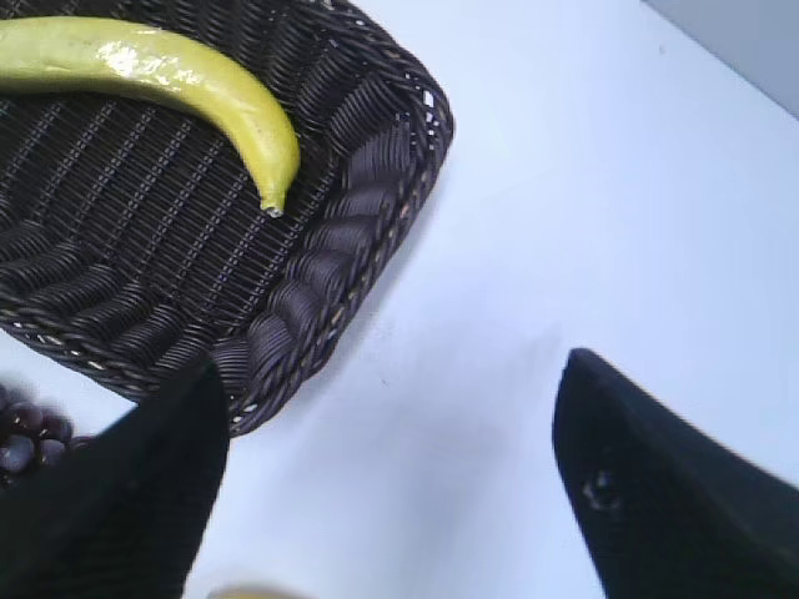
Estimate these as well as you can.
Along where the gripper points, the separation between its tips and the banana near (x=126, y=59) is 25 cm.
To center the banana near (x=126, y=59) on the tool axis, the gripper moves 14 cm left and 4 cm up.
